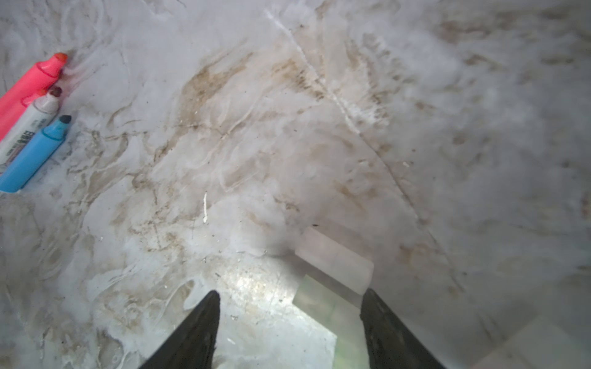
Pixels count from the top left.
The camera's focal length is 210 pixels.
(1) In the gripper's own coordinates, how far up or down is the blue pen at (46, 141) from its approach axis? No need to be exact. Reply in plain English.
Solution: The up/down offset of the blue pen at (46, 141) from the tool axis, in the gripper frame, is 0.04 metres up.
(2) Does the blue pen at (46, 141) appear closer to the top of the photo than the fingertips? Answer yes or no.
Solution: Yes.
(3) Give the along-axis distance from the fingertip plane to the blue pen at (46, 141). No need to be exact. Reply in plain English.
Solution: The forward offset of the blue pen at (46, 141) from the gripper's fingertips along the approach axis is 0.11 metres.
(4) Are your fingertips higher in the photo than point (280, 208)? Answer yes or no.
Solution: No.
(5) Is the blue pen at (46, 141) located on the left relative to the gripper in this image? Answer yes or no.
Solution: Yes.
